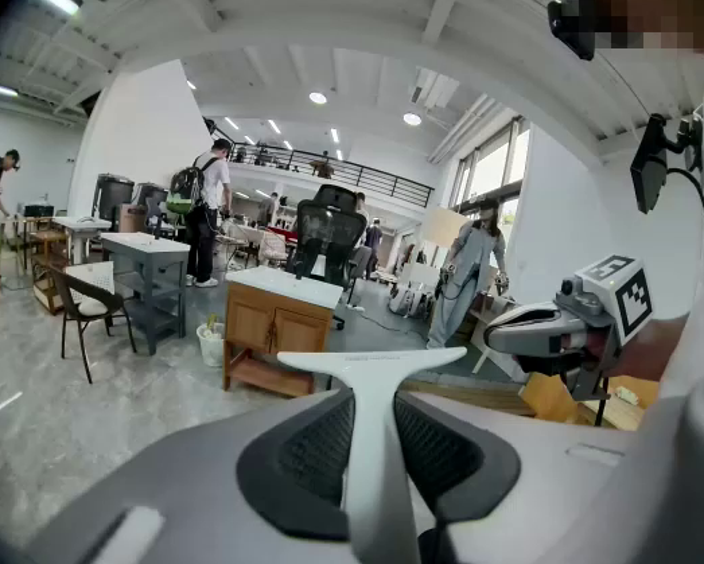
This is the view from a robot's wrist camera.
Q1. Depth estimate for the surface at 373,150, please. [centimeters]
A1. 628 cm

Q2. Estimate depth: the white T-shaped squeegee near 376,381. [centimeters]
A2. 11 cm

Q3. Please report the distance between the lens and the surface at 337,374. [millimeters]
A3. 117 mm

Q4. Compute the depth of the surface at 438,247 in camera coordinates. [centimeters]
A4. 357 cm

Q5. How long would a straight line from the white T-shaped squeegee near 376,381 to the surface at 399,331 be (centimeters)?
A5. 235 cm

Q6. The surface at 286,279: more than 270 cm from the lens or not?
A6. no

